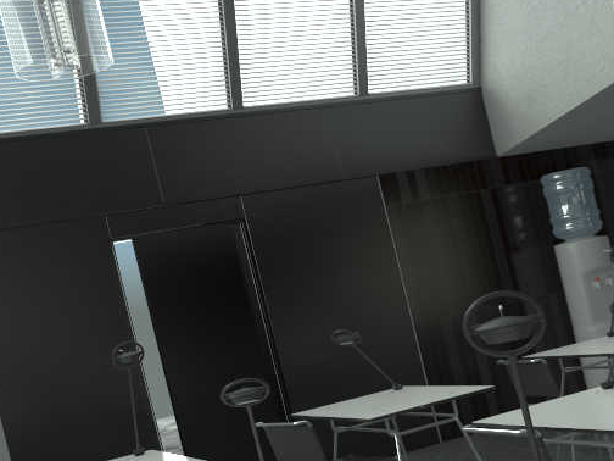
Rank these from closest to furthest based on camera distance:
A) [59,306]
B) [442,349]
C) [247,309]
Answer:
[59,306] < [247,309] < [442,349]

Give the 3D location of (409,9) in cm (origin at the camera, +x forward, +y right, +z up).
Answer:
(793, 75, 160)

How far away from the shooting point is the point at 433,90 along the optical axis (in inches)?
320

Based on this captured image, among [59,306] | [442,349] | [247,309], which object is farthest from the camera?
[442,349]

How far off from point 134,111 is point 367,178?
5.65 feet

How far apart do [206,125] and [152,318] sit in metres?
1.42

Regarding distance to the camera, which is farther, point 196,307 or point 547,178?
point 547,178

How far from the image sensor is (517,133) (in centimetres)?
801

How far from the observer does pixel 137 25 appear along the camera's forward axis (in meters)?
7.06

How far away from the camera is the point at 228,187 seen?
731 cm

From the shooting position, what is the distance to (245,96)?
24.5 feet

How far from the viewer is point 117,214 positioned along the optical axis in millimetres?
6989

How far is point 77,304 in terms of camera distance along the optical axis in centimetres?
679

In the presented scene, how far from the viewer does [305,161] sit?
758 cm

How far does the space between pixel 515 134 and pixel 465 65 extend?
692 millimetres

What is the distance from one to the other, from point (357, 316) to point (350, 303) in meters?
0.11

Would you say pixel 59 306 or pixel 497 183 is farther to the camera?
pixel 497 183

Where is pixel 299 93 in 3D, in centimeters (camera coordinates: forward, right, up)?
(768, -5, 96)

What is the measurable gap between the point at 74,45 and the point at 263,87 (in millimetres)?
3636

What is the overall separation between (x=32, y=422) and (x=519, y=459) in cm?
387

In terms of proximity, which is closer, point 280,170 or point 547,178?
point 280,170

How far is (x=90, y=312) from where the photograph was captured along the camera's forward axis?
682 cm

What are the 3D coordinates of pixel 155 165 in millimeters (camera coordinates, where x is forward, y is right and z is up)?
(7127, -985, 421)
